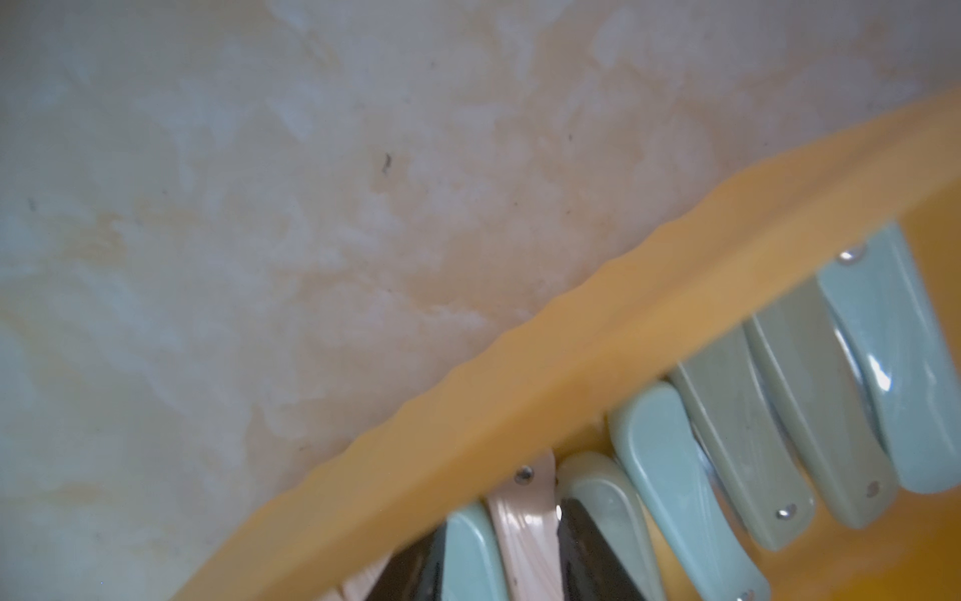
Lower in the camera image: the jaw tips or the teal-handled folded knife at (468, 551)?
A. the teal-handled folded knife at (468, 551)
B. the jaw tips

A

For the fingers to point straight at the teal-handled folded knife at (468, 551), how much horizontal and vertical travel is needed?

left 6 millimeters, down 12 millimeters

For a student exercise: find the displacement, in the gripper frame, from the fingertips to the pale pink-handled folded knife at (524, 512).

right 10 millimeters, down 3 millimeters, back 1 millimeter

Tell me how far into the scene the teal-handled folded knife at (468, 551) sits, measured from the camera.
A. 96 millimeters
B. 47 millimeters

A

